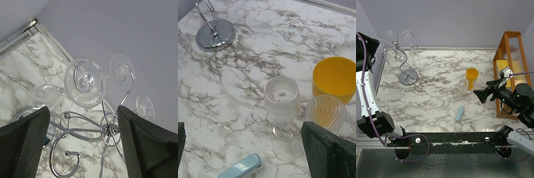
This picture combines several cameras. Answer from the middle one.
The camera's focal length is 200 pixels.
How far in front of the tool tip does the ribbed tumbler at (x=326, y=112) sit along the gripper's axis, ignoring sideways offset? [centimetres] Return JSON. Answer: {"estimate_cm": 9.1}
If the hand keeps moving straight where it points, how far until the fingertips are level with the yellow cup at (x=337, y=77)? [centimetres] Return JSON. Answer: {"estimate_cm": 19.0}
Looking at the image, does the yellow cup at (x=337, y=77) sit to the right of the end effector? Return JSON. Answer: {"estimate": true}
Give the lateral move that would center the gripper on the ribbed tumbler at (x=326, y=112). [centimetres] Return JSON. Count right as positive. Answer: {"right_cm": 11.9}
